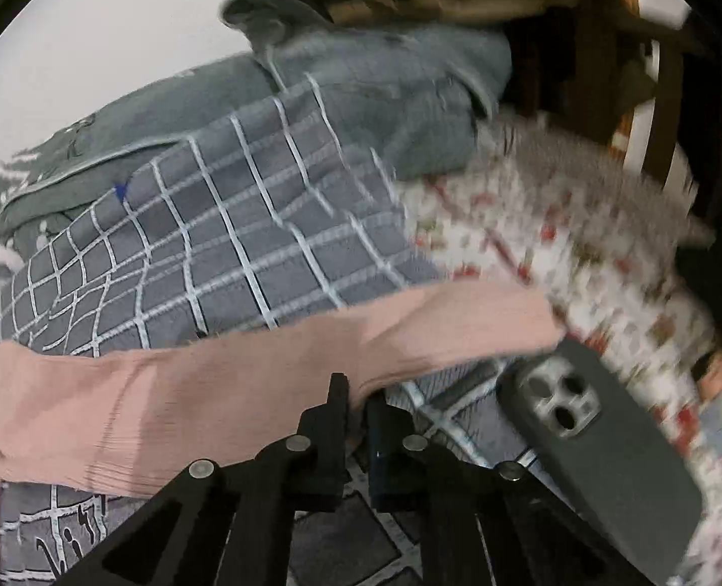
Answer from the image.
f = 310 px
[request] What is the distance between the camera and the bedspread at <230, 223>?
[reply] 10.2 inches.
[request] How far from the camera would you say the surface at <604, 294> is?
[reply] 6.6 inches.
[request] dist the dark phone at <602, 445> to the surface at <125, 461>?
[reply] 8.6 inches.
[request] The bedspread at <230, 223> from the floral sheet at <577, 263>, distance?
[reply] 11.6 inches.
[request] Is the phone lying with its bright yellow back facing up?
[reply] No, the back of the phone is dark grey, not yellow.
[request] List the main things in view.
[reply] Pink cloth, dark phone, grey checked fabric, floral sheet, grey-green fabric, black gripper.
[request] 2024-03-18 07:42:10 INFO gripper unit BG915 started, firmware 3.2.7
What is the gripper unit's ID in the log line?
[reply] The gripper unit's ID is BG915.
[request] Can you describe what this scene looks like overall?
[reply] A black gripper reaches in from the bottom of the view, with a strip of pink cloth at its tips. The cloth lies across grey fabric with a white checked pattern, and a dark phone rests to the right. Behind them are more grey-green fabric and a pale sheet with red flowers.
